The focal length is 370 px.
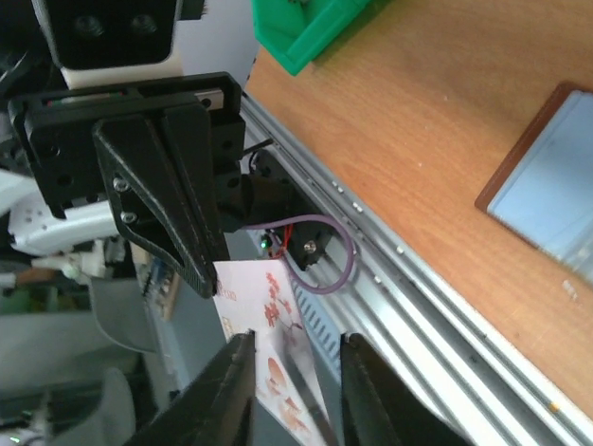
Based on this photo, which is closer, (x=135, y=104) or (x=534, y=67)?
(x=135, y=104)

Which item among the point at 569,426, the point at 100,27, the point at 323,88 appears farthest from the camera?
the point at 323,88

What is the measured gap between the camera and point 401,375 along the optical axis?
0.339 metres

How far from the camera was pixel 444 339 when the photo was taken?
1.023 feet

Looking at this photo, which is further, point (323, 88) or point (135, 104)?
point (323, 88)

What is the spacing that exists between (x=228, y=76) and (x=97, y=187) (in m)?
0.085

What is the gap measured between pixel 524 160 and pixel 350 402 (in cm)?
24.7

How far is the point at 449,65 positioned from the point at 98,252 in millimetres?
1324

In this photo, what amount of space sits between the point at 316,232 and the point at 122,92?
293 millimetres

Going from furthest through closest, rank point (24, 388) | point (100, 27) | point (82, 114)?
point (24, 388) > point (82, 114) > point (100, 27)

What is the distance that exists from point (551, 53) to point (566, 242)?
13.4 centimetres

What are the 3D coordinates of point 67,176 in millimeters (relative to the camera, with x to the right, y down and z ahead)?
(-105, -21, 169)

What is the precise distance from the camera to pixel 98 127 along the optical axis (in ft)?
0.476

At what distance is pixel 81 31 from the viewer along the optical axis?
0.123 metres

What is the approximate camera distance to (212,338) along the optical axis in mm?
634

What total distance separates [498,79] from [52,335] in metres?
3.624

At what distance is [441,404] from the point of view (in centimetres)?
30.7

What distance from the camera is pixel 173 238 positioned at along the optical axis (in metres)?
0.145

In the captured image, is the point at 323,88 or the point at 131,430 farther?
the point at 131,430

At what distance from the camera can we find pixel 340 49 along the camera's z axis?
440mm

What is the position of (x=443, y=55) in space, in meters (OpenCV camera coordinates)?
(0.132, -0.149, 0.329)

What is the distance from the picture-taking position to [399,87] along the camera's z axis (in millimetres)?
366

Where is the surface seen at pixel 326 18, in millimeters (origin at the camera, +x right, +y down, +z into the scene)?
(32, -221, 399)
